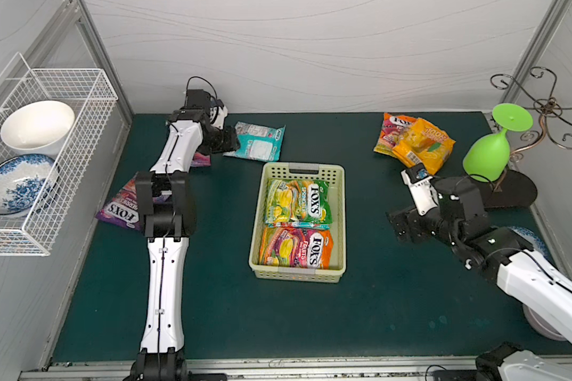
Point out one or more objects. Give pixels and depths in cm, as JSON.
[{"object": "lemon blackcurrant Fox's candy bag", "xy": [305, 247], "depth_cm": 93.0}, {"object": "white ceramic bowl", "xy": [29, 127], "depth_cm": 78.6}]
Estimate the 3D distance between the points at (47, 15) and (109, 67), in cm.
22.4
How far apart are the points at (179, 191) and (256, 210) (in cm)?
28.2
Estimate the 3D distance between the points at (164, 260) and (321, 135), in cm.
61.7
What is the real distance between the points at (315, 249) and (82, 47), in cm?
79.5
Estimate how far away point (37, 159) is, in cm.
66.3
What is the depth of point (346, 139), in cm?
118.0
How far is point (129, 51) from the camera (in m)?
1.091
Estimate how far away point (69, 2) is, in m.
0.942
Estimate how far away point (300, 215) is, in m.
0.967
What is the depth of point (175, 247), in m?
0.702
